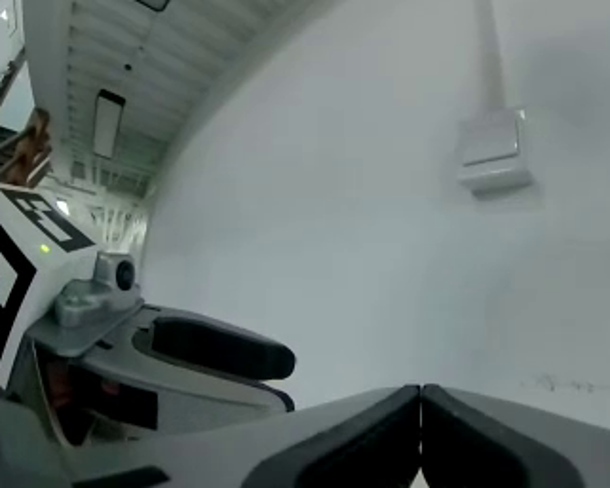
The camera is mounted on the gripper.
Input: At what distance from the camera does the spot at pixel x=559, y=187 appear? Roughly is fine. Tell me briefly.
Output: Approximately 0.22 m.
Input: The spot at pixel x=394, y=234 — depth? Roughly is fine. Tell me briefly.
Output: Looks like 0.40 m.
Input: Report the point-to-point distance between the spot at pixel x=453, y=204 and the spot at pixel x=394, y=234. Roughly is fine. Tell me briefly.
Output: That's roughly 0.10 m.
Input: What depth does the camera see the spot at pixel x=453, y=204 at? Roughly is fine. Tell me briefly.
Output: I'd say 0.33 m.
Input: What distance separates the spot at pixel x=605, y=207 from the camera? Roughly is fine. Tell me briefly.
Output: Close to 0.18 m.
Input: I want to know how far the spot at pixel x=472, y=71 is from the camera. Roughly is fine. Tell me briefly.
Output: 0.34 m from the camera.
